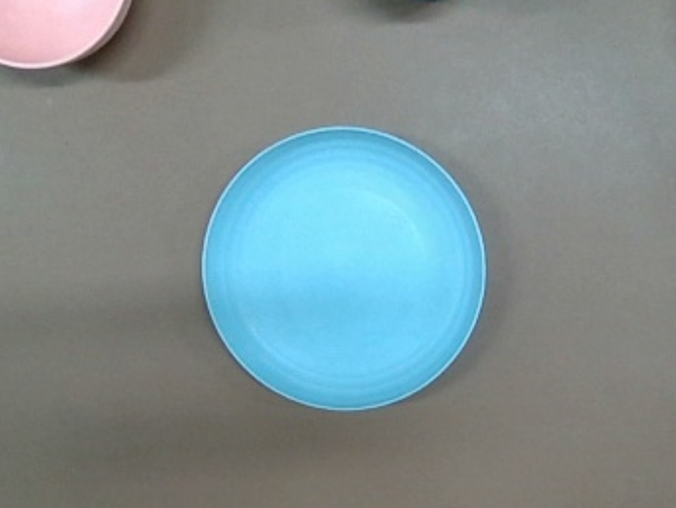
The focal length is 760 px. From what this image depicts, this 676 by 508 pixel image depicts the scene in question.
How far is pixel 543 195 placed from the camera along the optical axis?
53.4 centimetres

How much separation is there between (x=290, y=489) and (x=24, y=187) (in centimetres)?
29.7

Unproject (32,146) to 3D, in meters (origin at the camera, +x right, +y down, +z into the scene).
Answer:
(-0.219, -0.076, 0.573)

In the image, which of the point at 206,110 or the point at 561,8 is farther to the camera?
the point at 206,110

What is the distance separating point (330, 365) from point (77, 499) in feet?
0.747

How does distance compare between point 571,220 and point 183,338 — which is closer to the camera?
point 571,220

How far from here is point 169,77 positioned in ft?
1.832

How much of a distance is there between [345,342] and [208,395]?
0.113m

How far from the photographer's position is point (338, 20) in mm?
542

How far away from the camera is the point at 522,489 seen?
548 mm

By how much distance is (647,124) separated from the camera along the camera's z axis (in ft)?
1.710

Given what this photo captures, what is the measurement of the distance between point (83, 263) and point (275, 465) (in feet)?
0.678

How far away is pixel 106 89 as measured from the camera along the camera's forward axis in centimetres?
56.4

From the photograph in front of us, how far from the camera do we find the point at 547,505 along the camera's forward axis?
547mm

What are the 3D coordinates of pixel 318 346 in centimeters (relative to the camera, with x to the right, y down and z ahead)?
(-1.4, 6.8, 55.5)

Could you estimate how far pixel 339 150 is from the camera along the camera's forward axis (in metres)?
0.543

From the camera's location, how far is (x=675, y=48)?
515 millimetres

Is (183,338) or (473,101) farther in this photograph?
(183,338)

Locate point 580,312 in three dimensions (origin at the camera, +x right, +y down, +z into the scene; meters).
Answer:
(0.176, 0.042, 0.536)

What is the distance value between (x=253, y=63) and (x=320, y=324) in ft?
0.620

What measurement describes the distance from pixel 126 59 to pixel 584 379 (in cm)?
40.0
